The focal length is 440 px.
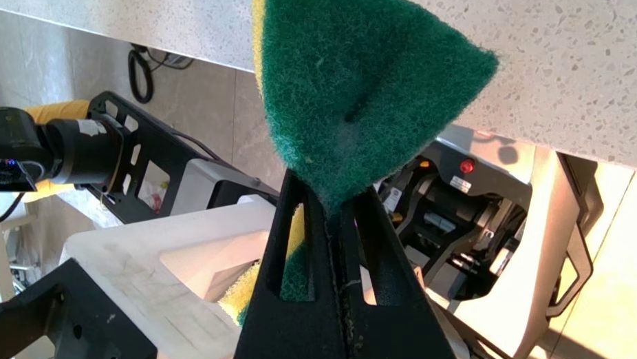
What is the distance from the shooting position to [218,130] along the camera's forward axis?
1782mm

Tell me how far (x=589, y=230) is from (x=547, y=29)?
1.014 m

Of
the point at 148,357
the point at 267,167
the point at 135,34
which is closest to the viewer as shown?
the point at 148,357

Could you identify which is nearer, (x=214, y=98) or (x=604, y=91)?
(x=604, y=91)

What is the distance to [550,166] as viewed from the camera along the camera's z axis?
89.0cm

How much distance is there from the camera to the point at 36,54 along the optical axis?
2.610 metres

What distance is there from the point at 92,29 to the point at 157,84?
1462mm

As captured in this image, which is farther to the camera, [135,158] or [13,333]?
[135,158]

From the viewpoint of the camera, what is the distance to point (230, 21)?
433 mm

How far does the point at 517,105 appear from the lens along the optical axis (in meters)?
0.309

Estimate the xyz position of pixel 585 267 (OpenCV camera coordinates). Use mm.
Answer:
(531, 177, 927)

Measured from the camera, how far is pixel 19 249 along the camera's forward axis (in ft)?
11.732

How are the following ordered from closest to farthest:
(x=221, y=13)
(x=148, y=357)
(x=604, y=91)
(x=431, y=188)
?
1. (x=148, y=357)
2. (x=604, y=91)
3. (x=221, y=13)
4. (x=431, y=188)

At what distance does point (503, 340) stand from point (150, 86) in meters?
1.704

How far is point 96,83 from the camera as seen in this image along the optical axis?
2.255 meters

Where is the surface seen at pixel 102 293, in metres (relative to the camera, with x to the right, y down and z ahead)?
(-0.129, 0.068, 0.254)

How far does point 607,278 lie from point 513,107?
1.037 m

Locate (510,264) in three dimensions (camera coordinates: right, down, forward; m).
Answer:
(0.407, 0.183, 0.983)

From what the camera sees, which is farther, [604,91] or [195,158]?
[195,158]

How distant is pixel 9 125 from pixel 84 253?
292mm

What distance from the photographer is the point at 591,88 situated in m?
0.283

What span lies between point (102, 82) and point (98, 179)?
1.896 metres

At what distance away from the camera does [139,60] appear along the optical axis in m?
1.972
